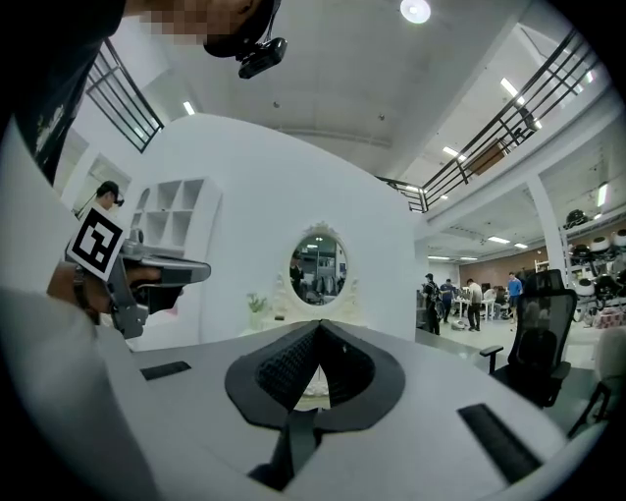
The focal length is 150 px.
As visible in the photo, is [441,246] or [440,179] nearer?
[440,179]

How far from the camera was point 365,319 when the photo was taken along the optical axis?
1045 millimetres

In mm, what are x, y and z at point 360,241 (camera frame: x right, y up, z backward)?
(391, 77, -1181)

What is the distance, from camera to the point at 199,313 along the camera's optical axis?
1010 millimetres

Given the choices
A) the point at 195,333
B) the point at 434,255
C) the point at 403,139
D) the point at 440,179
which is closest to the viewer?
the point at 195,333

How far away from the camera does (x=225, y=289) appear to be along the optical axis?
3.503ft

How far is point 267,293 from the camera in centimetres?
106.2

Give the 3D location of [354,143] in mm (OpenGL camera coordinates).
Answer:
(1407, 3649, -4321)

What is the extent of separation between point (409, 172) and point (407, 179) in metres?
0.34

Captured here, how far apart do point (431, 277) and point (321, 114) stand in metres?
5.59

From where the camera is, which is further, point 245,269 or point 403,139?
point 403,139

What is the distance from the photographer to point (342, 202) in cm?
125.5

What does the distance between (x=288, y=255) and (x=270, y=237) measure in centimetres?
21.7

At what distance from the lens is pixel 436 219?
8.786 ft

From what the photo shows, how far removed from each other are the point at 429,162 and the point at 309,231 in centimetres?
545.3

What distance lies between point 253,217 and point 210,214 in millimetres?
417

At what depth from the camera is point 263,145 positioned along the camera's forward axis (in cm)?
139.5

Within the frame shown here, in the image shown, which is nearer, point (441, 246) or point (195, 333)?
point (195, 333)

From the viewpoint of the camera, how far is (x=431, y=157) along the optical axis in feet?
11.58

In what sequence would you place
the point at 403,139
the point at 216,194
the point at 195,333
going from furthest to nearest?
the point at 403,139 > the point at 216,194 > the point at 195,333

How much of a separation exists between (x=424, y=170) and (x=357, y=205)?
5.12 m

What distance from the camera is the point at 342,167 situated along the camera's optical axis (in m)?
1.37

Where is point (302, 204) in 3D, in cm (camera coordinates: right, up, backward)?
(-8.9, 38.9, -123.0)
